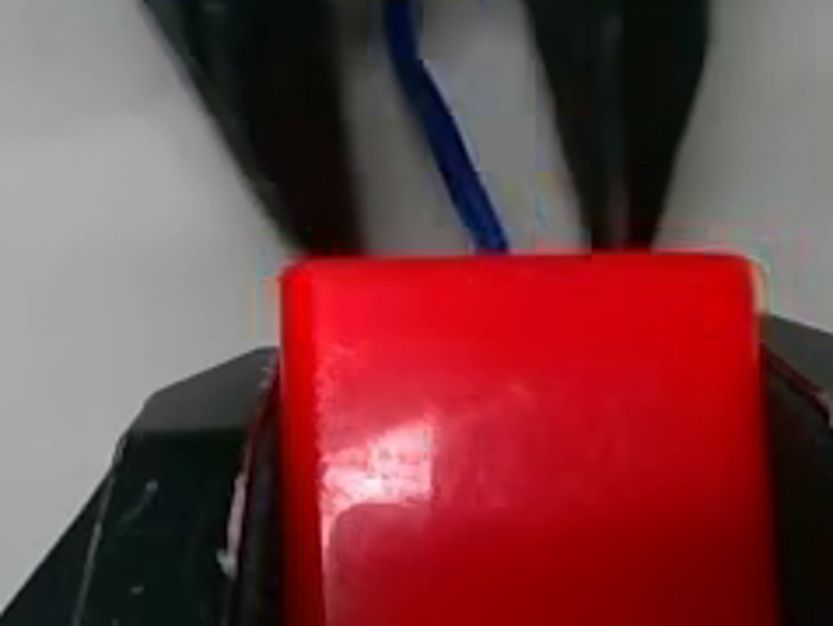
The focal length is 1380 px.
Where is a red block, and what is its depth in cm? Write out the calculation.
Position in the image: (526, 484)
Opposite edges: (286, 511), (769, 499)
Span in the image = sqrt((769 - 286)**2 + (511 - 499)**2) = 483 px
Real span ~ 2.8 cm
Depth = focal length * real span / span in the image = 1380 * 2.8 / 483 = 8.0 cm
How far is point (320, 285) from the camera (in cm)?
8.5
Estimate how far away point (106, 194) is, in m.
0.117
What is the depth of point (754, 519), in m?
0.079
